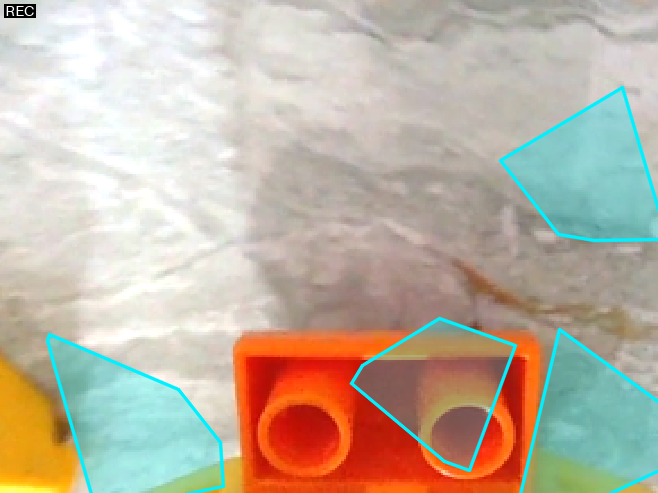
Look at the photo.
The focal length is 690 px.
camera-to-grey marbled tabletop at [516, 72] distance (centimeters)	8.5
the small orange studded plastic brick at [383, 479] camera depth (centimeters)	7.3
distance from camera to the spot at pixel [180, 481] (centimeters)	8.4
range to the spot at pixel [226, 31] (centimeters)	9.0
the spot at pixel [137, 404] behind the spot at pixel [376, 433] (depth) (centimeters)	3.1
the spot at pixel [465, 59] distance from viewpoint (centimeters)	8.5
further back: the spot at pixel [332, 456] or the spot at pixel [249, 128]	spot at pixel [249, 128]
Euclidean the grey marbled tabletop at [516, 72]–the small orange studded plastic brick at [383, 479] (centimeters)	5.1
